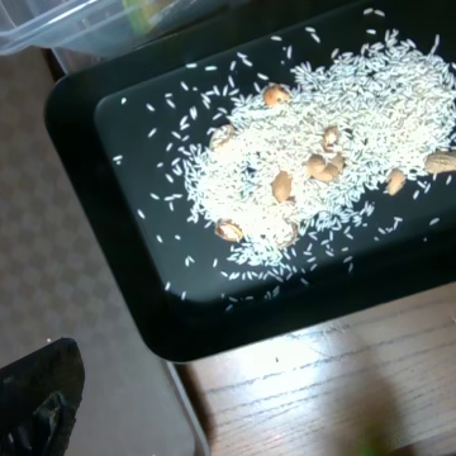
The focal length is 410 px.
Operator: The black tray @ (428, 255), left or right of the fingertips, and how much?
Robot: Right by 0.102 metres.
Operator: How far should I advance the hand so its fingertips are level with the black tray @ (428, 255)?
Robot: 0.180 metres.
